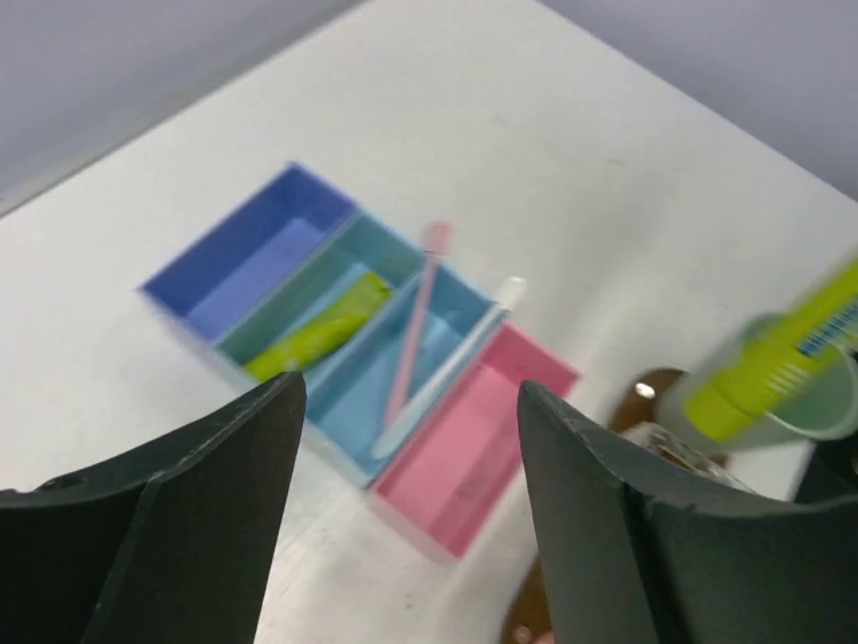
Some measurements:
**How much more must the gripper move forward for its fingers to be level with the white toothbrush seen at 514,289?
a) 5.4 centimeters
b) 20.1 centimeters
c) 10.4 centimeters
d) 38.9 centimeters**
b) 20.1 centimeters

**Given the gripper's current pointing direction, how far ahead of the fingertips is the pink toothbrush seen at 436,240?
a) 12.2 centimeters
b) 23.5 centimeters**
b) 23.5 centimeters

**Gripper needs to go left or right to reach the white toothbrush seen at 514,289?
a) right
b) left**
a) right

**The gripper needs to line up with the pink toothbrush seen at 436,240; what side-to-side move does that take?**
right 0.9 centimeters

